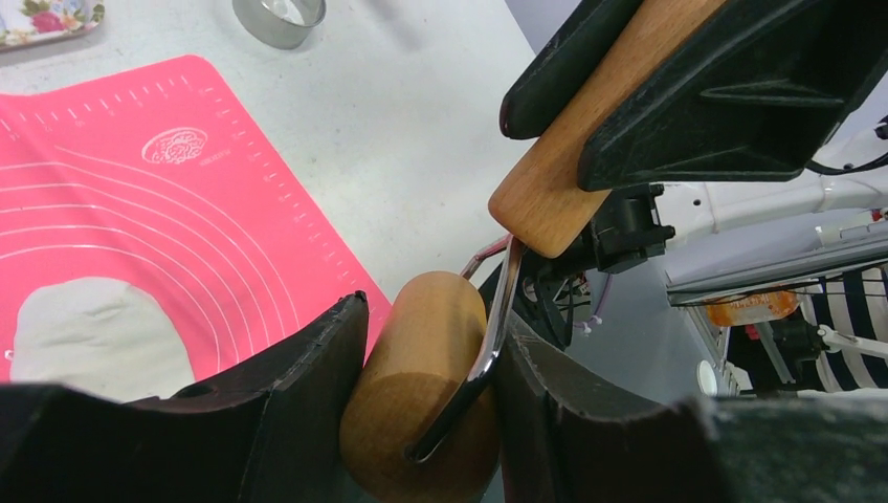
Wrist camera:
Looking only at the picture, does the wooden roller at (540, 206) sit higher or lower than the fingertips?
higher
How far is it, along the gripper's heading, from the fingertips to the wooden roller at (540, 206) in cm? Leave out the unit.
1.2
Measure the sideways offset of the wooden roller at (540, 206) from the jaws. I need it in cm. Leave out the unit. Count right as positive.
+3.3
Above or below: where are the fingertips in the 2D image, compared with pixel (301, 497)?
above
